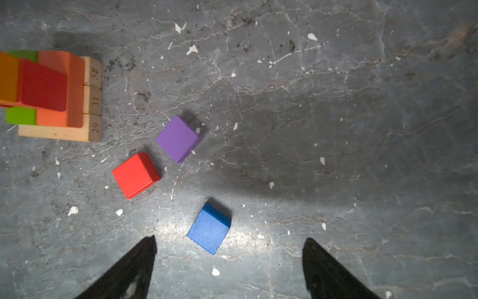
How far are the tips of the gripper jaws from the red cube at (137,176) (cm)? 10.5 cm
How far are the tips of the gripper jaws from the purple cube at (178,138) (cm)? 9.2 cm
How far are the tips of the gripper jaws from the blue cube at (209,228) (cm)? 5.8 cm
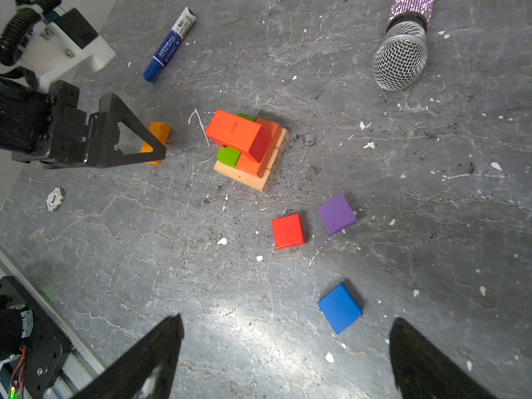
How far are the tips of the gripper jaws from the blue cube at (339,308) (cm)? 12.6 cm
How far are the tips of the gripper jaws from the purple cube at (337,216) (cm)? 14.2 cm
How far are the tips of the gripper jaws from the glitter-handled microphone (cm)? 24.0 cm
